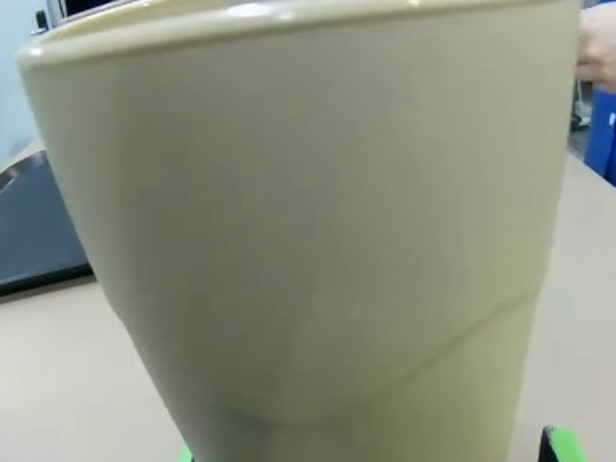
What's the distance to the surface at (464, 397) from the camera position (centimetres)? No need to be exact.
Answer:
In this image, the depth of the surface at (464, 397) is roughly 8 cm.
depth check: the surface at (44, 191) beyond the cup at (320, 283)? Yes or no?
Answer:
Yes
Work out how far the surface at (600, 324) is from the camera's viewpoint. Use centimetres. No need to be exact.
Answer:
Measured from the camera, the surface at (600, 324) is 23 cm away.
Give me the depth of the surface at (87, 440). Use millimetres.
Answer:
From where the picture was taken, the surface at (87, 440) is about 233 mm away.
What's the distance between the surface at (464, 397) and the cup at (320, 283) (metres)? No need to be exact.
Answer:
Between the surface at (464, 397) and the cup at (320, 283), the distance is 0.03 m.
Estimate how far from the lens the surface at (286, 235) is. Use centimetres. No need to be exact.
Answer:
The surface at (286, 235) lies at roughly 6 cm from the camera.
